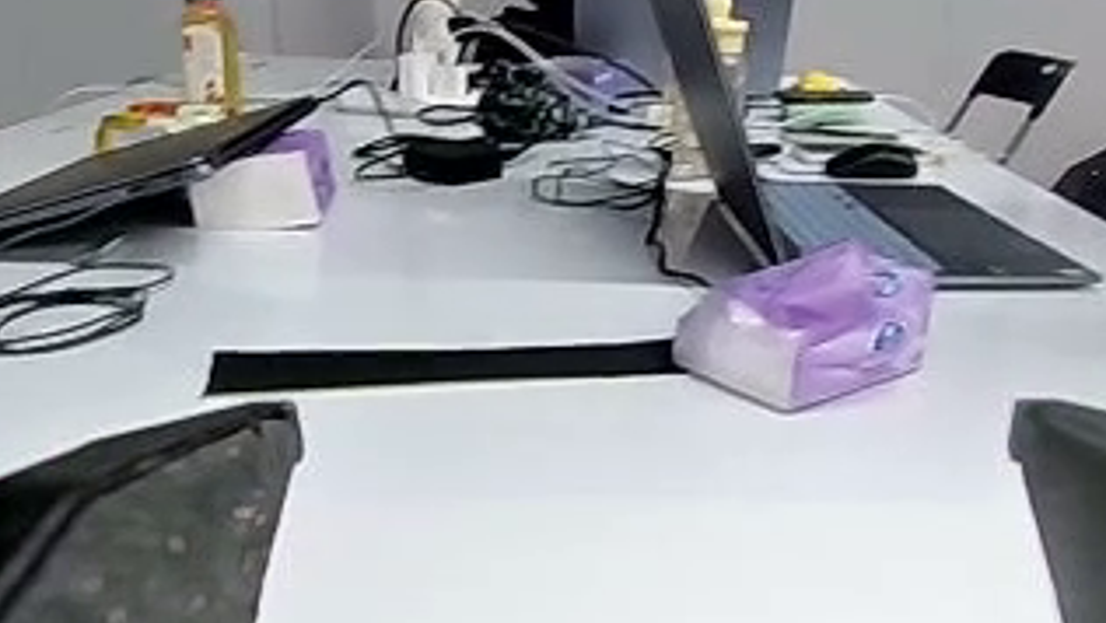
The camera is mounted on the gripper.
Could the gripper sweep through the whole right half of the photo and hit the purple tissue pack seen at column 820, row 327?

Yes.

If a pointer landed on the black strip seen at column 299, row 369 when it was meant for the purple tissue pack, which direction would correct it, right or left?

Right.

Of the left or right border of the picture, which does the black strip sit away from?

Right.

